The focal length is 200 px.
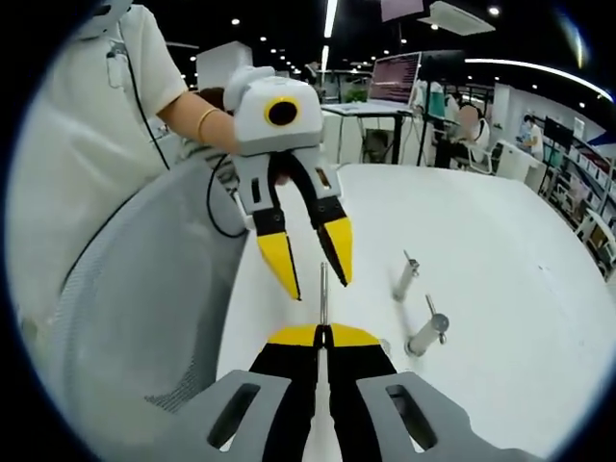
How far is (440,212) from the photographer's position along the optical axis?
384 mm

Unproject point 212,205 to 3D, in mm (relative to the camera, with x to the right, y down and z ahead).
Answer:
(-173, -48, 298)

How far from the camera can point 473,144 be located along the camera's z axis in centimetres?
156.0

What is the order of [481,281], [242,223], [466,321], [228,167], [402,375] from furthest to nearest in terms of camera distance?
[228,167] > [242,223] > [481,281] > [466,321] > [402,375]

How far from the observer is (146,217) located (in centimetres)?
18.4

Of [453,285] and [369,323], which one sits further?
[453,285]

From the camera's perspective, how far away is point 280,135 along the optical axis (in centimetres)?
15.4

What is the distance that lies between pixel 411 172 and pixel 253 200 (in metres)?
0.543

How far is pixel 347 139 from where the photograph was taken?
186.2cm

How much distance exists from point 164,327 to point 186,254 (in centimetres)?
11.0

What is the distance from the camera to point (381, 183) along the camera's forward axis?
1.584ft

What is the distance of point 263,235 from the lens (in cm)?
13.7

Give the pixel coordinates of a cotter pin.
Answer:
(322, 290)

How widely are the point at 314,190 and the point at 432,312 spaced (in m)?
0.150

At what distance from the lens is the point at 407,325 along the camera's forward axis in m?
0.203

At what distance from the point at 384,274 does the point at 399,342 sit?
9.8 centimetres

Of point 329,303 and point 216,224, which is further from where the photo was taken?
point 216,224

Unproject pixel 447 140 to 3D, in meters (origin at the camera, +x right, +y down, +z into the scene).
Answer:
(1.478, -1.093, 1.822)
